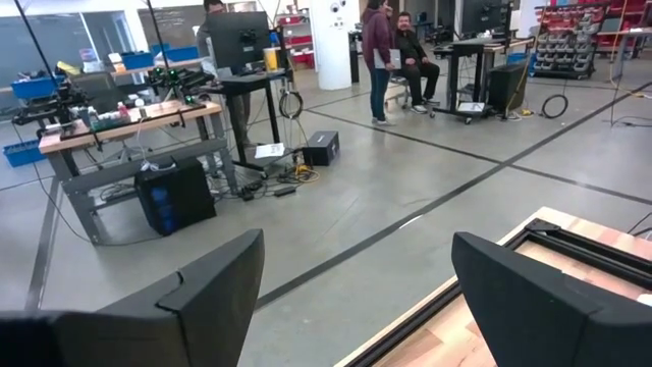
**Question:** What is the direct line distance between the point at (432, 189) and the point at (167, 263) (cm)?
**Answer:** Roughly 217.6 cm in a straight line.

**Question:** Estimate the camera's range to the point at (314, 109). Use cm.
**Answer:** Its depth is about 551.4 cm.

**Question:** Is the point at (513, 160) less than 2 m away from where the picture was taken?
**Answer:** No.

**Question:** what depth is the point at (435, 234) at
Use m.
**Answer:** About 2.295 m.

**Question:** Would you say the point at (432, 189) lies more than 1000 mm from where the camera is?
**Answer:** Yes.

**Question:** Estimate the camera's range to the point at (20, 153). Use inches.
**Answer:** It's roughly 166.9 in from the lens.

